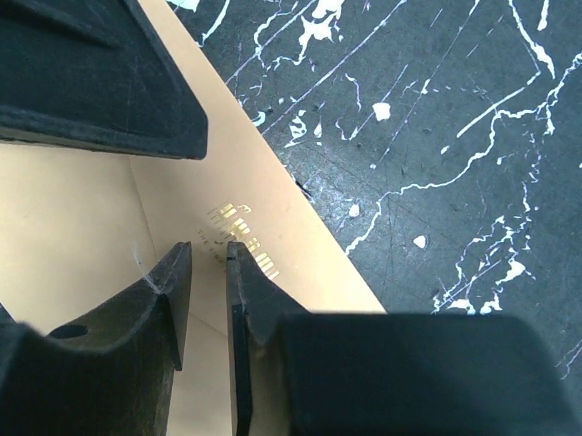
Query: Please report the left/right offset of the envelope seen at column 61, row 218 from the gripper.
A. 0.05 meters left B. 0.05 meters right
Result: A
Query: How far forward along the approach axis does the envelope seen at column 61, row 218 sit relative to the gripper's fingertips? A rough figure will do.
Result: 0.01 meters
